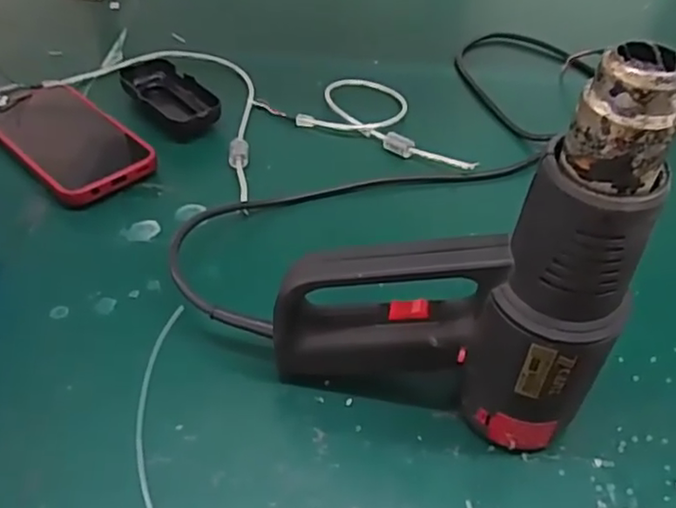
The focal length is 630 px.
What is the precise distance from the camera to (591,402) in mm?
385

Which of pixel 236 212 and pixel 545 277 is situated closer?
pixel 545 277

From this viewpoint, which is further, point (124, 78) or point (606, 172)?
point (124, 78)

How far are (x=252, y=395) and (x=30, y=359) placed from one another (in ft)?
0.458

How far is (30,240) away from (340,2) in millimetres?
498

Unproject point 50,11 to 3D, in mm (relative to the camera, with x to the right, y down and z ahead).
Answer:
(-328, -276, 726)

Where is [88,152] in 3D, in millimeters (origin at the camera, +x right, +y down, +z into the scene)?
(-230, -94, 589)

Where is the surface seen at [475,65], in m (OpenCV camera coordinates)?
(0.146, -0.200, 0.657)

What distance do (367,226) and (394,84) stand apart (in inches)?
7.63

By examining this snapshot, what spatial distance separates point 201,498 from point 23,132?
421 millimetres

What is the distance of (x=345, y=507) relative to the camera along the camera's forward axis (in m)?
0.337

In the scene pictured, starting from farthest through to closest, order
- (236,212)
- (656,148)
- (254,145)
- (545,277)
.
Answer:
1. (254,145)
2. (236,212)
3. (545,277)
4. (656,148)

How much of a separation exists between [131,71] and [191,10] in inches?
7.24

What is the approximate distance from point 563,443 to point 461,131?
0.998 ft

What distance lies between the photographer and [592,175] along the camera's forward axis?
245 millimetres

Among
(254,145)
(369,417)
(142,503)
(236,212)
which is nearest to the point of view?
(142,503)

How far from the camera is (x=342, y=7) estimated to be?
784 millimetres

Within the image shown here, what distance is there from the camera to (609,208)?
24.3cm

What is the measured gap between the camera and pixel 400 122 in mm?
579

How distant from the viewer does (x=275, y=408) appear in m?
0.380

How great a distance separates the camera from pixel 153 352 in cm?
40.0

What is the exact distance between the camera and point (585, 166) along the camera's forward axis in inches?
9.63

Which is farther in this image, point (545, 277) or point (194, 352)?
point (194, 352)
